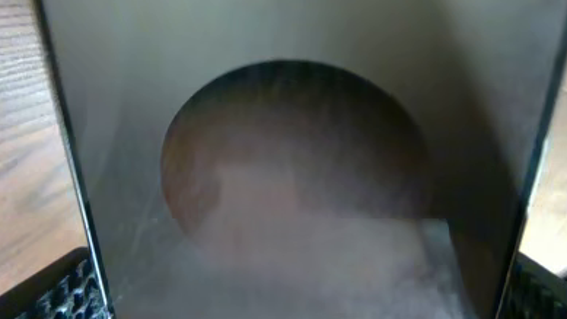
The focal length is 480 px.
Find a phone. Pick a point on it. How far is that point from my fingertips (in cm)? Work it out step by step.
Where the fingertips would meet: at (295, 276), depth ~ 9.5 cm
Phone: at (308, 0), depth ~ 6.6 cm
Forward = object depth - fingertip depth = 6.6 - 9.5 = -2.9 cm
Right of the fingertips ~ 0.2 cm
Down from the fingertips ~ -4.9 cm
Distance = sqrt(forward**2 + right**2 + down**2) = sqrt((-2.9)**2 + 0.2**2 + (-4.9)**2) = 5.7 cm
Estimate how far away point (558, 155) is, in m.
0.897
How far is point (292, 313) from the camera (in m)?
0.092
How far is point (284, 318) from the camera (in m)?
0.093
